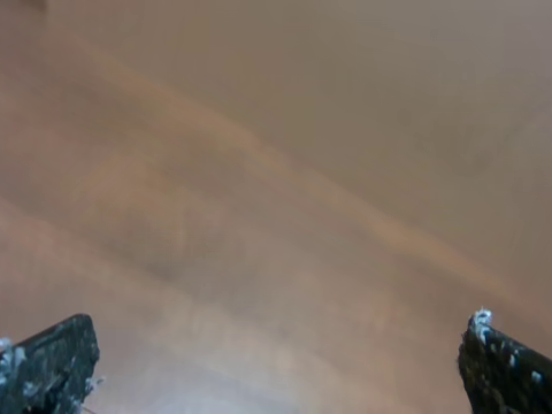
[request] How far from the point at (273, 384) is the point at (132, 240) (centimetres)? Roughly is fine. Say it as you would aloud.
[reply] Twenty-five centimetres.
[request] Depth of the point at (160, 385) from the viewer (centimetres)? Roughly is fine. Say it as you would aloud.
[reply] Thirty-nine centimetres.
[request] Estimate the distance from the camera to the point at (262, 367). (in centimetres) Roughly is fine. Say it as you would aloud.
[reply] Forty-five centimetres.
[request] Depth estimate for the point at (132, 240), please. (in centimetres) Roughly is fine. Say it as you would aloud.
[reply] Forty-eight centimetres.
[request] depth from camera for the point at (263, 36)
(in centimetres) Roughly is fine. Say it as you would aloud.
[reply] Sixty-two centimetres.
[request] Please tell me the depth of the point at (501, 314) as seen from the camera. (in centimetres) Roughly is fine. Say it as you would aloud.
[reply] Seventy-two centimetres.
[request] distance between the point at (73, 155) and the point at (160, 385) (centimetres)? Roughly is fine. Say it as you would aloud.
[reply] Thirty-four centimetres.
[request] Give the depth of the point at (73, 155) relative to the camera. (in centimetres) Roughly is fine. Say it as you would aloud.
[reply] Fifty-three centimetres.
